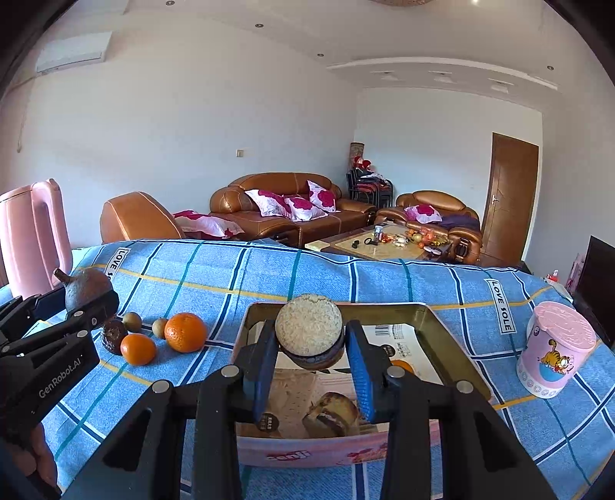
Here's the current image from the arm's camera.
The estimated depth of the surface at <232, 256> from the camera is 32.4 cm.
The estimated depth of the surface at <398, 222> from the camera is 303.1 cm.
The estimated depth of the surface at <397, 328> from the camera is 26.3 cm.
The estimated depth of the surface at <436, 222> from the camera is 290.3 cm.
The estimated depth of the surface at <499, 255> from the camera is 308.0 cm.
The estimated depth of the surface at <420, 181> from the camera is 357.6 cm.
